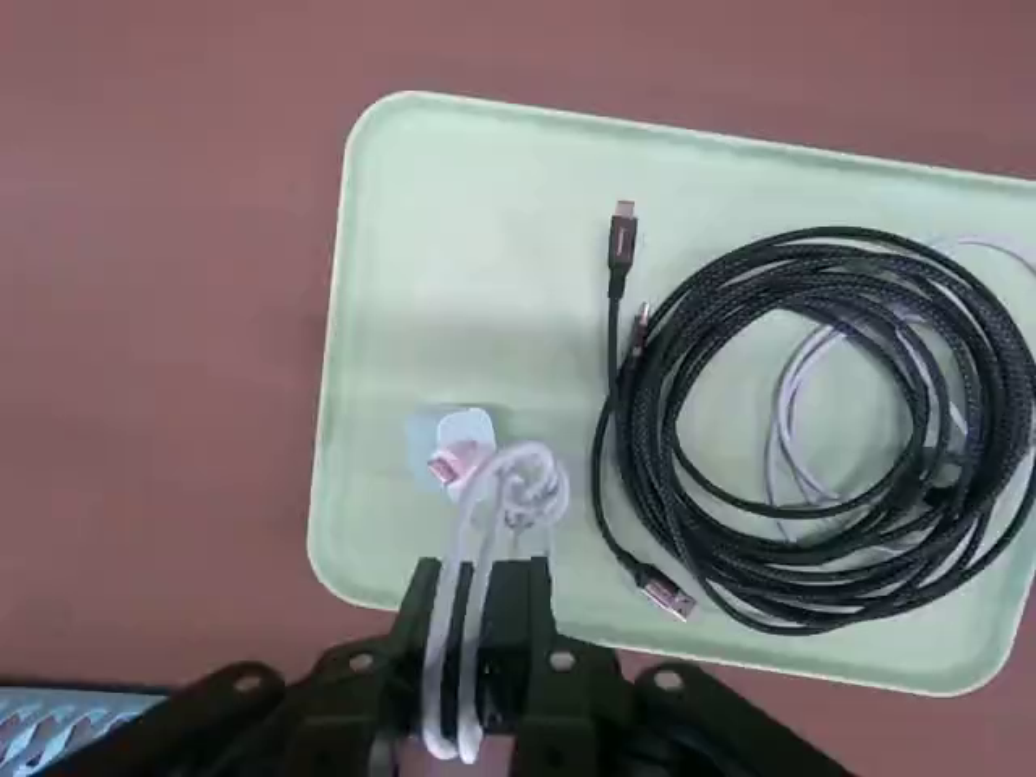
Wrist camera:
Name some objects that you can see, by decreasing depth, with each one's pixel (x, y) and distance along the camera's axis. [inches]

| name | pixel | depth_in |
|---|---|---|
| light blue plastic basket | [38, 726] | 14.6 |
| light green tray | [468, 267] | 12.5 |
| black braided cable | [965, 373] | 11.8 |

